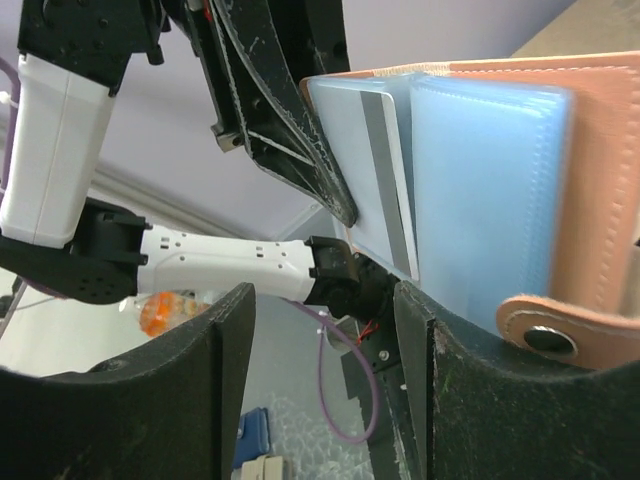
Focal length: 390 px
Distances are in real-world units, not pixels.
range point (191, 209) to point (132, 370)	75.6 cm.
point (281, 344) distance to camera	71.8 cm.
camera depth of point (221, 43)	18.0 cm.
